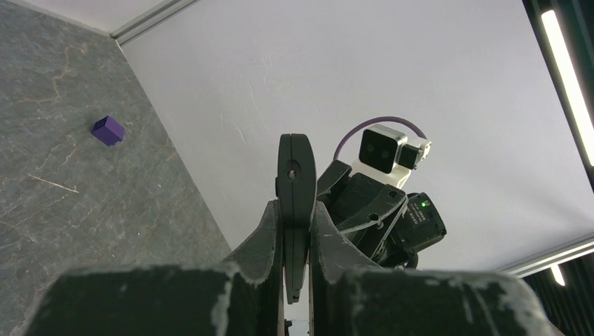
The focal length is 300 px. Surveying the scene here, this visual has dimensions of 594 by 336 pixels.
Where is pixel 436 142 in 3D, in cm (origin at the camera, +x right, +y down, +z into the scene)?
(35.2, -6.8, 78.7)

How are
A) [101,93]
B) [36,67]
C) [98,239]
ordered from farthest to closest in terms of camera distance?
[101,93], [36,67], [98,239]

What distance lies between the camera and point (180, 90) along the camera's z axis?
31.51 inches

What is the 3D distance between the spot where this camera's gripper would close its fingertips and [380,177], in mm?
193

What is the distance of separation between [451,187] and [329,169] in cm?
61.8

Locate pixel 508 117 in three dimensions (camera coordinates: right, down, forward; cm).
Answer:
(52.6, -13.0, 76.2)

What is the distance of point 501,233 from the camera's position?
2.698ft

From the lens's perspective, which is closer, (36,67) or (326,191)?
(326,191)

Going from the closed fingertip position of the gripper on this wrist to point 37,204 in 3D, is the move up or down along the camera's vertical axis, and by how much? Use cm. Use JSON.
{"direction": "down", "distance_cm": 2.8}

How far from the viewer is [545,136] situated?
30.13 inches

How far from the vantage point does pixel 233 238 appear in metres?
0.859

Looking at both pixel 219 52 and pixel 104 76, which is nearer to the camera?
pixel 104 76

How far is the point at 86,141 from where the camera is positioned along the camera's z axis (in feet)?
1.690

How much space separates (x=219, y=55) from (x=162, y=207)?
1.358 feet

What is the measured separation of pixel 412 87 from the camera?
765mm

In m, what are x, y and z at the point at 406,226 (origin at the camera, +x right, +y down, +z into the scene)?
(0.119, 0.065, 0.345)

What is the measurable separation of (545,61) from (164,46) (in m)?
0.961

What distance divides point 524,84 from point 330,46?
1.620ft

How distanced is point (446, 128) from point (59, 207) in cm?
81.3

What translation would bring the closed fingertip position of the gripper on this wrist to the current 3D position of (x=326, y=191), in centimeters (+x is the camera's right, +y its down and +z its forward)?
(2.6, 0.3, 14.3)

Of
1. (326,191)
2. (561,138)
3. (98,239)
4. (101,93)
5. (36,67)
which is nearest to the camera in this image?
(326,191)

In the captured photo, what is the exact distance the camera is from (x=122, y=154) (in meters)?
0.589

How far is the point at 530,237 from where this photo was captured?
819 millimetres

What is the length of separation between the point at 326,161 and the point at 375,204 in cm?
54.0

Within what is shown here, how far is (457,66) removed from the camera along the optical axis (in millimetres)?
748

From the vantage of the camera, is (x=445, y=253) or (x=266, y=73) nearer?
(x=266, y=73)

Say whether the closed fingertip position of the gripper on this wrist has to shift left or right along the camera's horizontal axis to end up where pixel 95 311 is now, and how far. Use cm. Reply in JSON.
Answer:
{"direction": "left", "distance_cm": 2.0}
